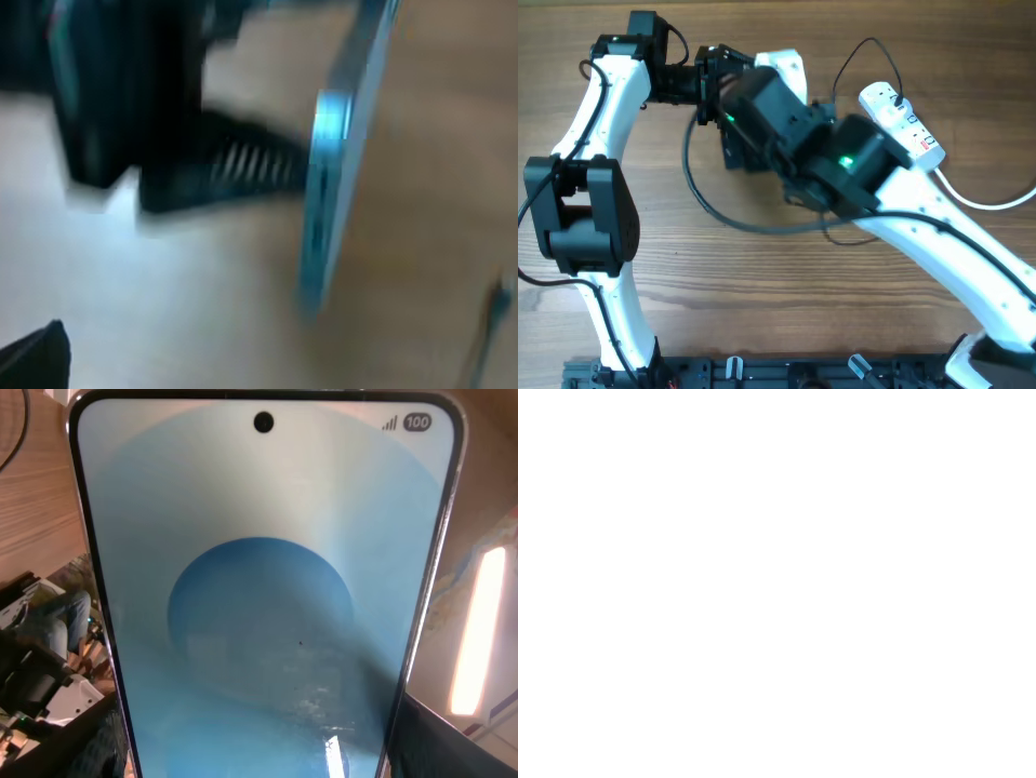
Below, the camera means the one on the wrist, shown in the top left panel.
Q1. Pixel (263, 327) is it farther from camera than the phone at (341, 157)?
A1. Yes.

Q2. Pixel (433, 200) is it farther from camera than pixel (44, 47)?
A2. Yes.

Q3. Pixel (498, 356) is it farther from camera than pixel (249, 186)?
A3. Yes.

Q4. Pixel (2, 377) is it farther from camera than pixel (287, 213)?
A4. No.

